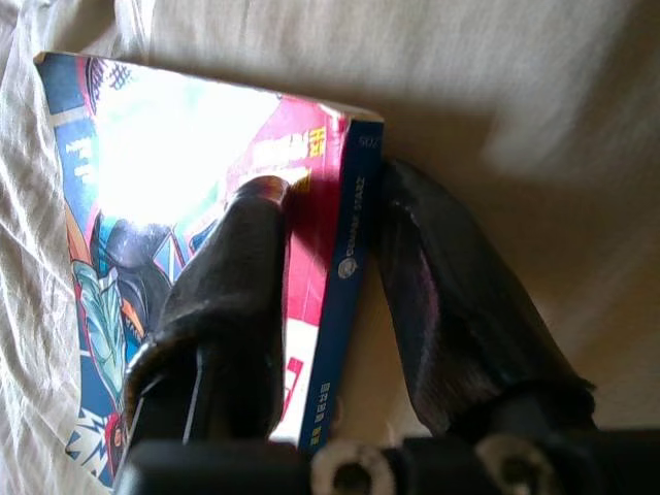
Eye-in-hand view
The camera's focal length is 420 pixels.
the depth at the spot at x=105, y=251? [centimeters] Reply in plain English.
Answer: Depth: 19 centimetres.
From the camera, how far is the spot at x=123, y=233? [centimeters] Reply in plain English.
Answer: Around 17 centimetres.
hey which is further back, the spot at x=110, y=224 or the spot at x=427, y=111
Reply in plain English.
Answer: I'd go with the spot at x=110, y=224.
Give the depth of the spot at x=197, y=207 relative to the camera. [centimeters] Reply in plain English.
Answer: Approximately 13 centimetres.
Which one is closer to the lens, the spot at x=317, y=109 or the spot at x=69, y=61, in this image? Reply in plain English.
Answer: That's the spot at x=317, y=109.
I need the actual distance from the spot at x=197, y=207 to the spot at x=317, y=109, not the on-screen one. [centimeters] Reply in plain English.
Answer: It comes to 6 centimetres.
In the actual world, the spot at x=105, y=251 is how far from the spot at x=69, y=61? [centimeters] Reply in plain English.
Answer: They're about 8 centimetres apart.
